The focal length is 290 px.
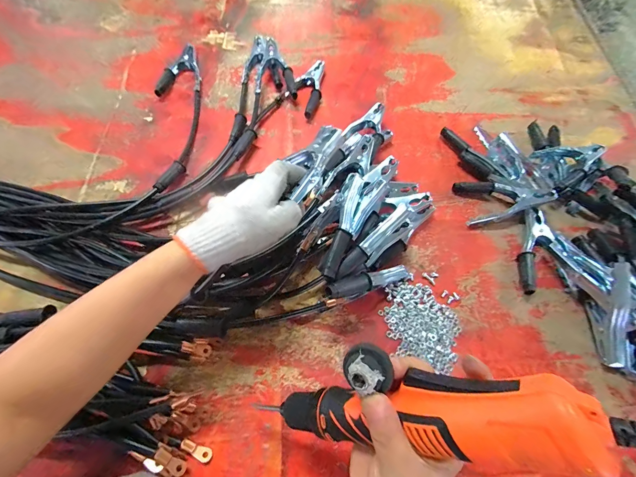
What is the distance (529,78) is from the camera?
64.4cm

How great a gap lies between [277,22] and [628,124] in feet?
2.65

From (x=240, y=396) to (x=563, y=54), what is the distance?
0.97 metres

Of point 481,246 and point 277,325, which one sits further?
point 481,246

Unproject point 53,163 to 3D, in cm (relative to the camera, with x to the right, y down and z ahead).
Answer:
(-47.5, -13.5, 52.6)

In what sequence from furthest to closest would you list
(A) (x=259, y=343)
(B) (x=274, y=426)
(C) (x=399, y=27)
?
(C) (x=399, y=27) → (A) (x=259, y=343) → (B) (x=274, y=426)

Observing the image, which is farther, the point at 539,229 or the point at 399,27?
the point at 399,27

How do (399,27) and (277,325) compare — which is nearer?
(277,325)

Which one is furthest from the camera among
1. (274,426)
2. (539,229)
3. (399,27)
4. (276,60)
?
(399,27)

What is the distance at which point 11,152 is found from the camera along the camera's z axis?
0.54 m

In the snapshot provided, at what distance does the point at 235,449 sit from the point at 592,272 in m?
0.53

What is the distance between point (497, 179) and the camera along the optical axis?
0.49 meters

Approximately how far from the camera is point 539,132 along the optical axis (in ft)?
1.84

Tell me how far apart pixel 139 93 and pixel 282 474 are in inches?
27.89

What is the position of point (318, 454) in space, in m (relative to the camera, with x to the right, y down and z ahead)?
(0.000, 0.256, 0.347)

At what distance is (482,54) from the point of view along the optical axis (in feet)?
2.18

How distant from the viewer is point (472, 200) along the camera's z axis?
50.2 centimetres

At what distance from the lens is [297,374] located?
1.254ft

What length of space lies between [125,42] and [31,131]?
28.7 centimetres

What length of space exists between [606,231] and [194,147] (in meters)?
0.71

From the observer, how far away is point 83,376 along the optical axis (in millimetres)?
238

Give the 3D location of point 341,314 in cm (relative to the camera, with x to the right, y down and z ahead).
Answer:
(3.3, 10.7, 41.4)

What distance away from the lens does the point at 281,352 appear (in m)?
0.39
